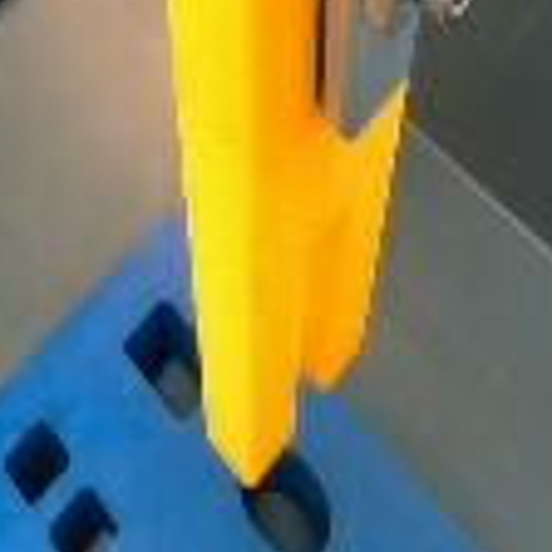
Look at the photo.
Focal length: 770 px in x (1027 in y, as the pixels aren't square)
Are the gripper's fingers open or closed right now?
I can't tell for sure from this view whether the gripper is open or closed.
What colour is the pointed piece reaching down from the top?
It is a bright yellow-orange.
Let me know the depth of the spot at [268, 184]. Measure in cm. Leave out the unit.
15.1
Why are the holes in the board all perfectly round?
They aren't; some are four-sided.
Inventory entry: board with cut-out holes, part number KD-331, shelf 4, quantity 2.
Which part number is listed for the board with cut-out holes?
The listed part number is KD-331.
